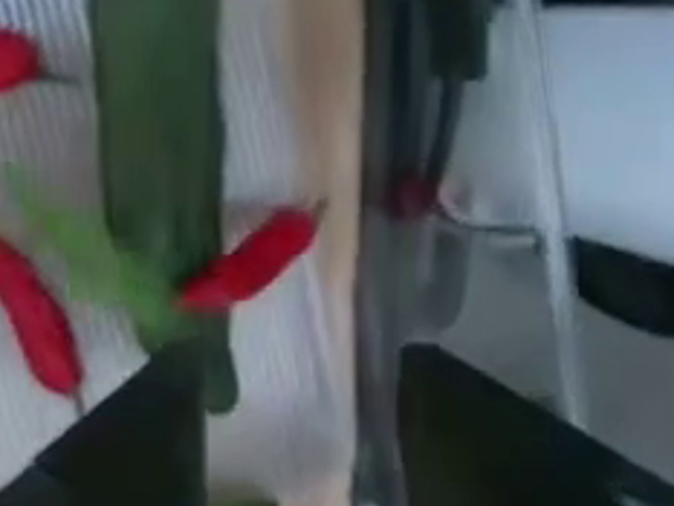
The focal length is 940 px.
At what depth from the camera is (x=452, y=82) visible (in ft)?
0.882

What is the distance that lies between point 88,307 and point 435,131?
115mm

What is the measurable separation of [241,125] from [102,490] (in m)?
0.214

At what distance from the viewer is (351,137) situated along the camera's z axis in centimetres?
29.2

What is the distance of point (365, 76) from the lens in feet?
0.950

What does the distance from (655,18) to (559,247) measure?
429 millimetres

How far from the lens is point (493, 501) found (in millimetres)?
79

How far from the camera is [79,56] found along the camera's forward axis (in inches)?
9.94

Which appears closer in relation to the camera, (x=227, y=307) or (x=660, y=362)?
(x=227, y=307)

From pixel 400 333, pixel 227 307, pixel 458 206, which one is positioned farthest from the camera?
pixel 400 333

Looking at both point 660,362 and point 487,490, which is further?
point 660,362

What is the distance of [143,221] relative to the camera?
23.5 cm

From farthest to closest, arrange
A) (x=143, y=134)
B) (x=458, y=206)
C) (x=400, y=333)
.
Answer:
(x=400, y=333), (x=458, y=206), (x=143, y=134)

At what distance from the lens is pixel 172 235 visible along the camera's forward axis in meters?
0.238

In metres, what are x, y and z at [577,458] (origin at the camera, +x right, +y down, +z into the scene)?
(0.019, 0.017, 0.079)

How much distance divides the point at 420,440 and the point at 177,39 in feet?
0.515

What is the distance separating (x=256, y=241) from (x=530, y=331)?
0.250 ft

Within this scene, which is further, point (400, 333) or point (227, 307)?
point (400, 333)

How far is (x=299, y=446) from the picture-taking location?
305mm

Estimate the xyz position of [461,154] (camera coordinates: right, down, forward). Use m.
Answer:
(0.034, -0.028, 0.269)

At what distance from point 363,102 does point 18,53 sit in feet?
0.346

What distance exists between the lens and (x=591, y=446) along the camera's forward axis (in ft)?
0.268

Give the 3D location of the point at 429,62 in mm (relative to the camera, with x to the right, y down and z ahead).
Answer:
(26, -55, 274)
